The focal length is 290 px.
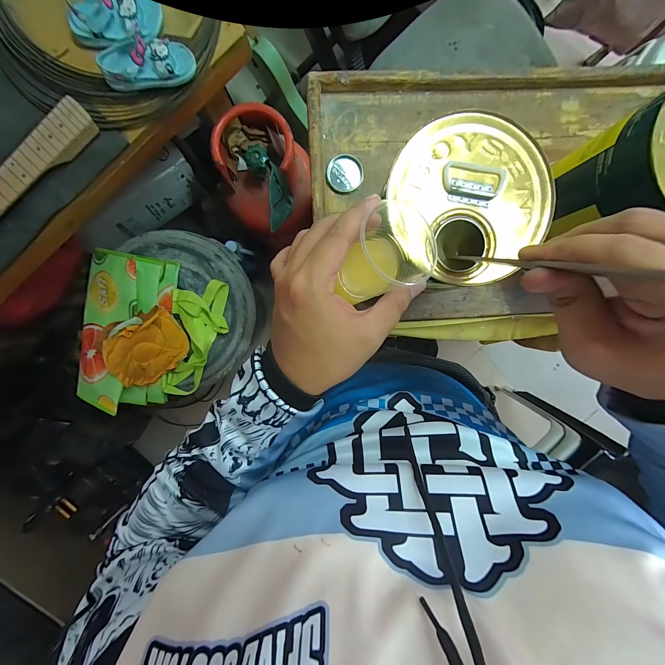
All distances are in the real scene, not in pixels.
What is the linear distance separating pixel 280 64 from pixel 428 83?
563mm

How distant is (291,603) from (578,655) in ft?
0.40

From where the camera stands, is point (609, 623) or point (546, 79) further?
point (546, 79)

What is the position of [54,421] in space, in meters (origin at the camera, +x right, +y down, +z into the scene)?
(-0.890, 0.284, 0.913)

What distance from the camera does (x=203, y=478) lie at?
0.754 feet

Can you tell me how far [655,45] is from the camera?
650 mm

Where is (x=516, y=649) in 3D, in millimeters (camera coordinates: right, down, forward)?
(78, 135, 121)

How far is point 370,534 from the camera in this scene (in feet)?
0.54

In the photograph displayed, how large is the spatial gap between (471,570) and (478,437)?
0.308 feet

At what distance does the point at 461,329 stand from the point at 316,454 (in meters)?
0.41

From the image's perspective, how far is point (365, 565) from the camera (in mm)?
150

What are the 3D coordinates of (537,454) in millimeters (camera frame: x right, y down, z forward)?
(155, 93, 216)

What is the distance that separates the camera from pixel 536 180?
10.76 inches

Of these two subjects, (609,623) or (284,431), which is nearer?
(609,623)

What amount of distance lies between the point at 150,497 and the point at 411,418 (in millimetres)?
227

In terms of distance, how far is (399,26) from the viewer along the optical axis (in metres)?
0.78

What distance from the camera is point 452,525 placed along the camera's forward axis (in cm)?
16.8

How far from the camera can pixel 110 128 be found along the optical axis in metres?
0.55

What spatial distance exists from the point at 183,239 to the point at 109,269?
18.6 cm

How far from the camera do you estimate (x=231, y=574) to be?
0.520 ft

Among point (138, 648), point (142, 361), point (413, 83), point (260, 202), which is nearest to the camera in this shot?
point (138, 648)

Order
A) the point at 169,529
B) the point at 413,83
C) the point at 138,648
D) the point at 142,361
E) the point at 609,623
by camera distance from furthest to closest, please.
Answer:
1. the point at 142,361
2. the point at 413,83
3. the point at 169,529
4. the point at 138,648
5. the point at 609,623
